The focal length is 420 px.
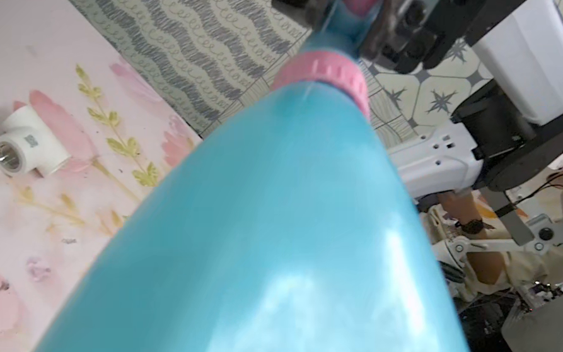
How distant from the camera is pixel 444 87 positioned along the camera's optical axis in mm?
762

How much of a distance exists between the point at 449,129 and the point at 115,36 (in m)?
0.56

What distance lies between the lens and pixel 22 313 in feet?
1.04

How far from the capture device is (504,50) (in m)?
0.39

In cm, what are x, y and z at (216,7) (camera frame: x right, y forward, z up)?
(-11.0, 71.0, 24.7)

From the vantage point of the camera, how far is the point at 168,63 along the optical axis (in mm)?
757

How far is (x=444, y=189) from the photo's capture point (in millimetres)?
497

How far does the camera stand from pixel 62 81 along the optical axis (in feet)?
1.71

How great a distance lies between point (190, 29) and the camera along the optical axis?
727 mm

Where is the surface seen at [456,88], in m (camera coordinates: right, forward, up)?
(0.278, 0.764, 0.127)

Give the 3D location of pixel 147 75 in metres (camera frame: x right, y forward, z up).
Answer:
(-0.247, 0.768, 0.167)

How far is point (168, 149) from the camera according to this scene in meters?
0.63

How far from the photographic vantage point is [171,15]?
0.72m
